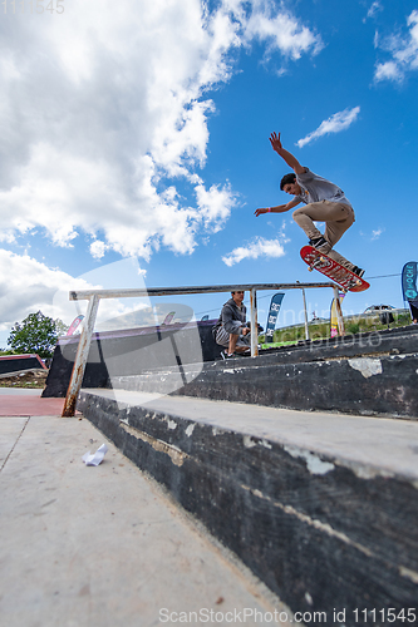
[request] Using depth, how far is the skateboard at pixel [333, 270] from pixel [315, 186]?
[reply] roughly 3.1 feet
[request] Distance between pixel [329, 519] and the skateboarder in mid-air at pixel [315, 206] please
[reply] Just about 9.5 feet.
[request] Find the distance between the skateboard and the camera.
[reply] The depth is 12.4 feet.
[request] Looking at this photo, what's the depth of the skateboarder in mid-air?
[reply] The skateboarder in mid-air sits about 10.7 feet away.
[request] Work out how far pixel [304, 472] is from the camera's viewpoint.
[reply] 3.3 feet, roughly.
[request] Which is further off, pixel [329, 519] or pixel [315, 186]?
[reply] I'd go with pixel [315, 186].
